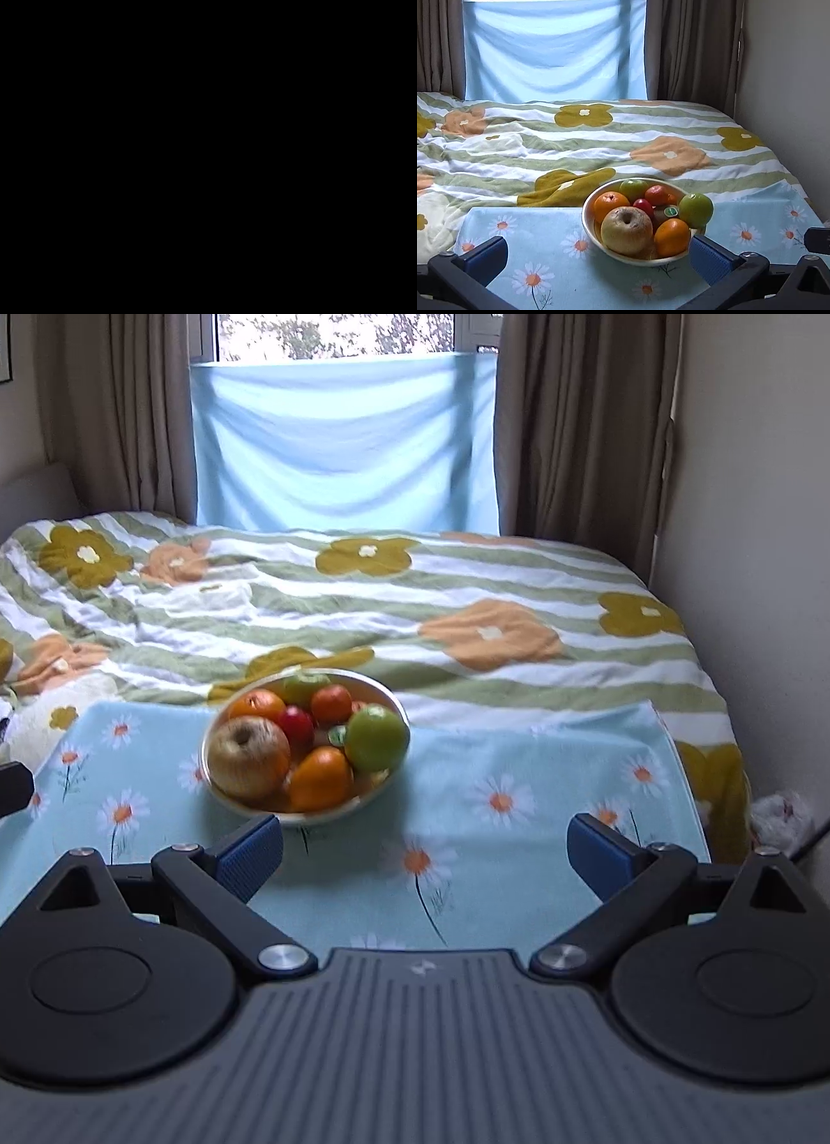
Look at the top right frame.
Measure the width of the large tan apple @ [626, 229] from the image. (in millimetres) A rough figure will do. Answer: Something like 74 millimeters.
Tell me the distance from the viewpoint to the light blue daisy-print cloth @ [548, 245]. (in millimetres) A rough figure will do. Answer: Looks like 434 millimeters.
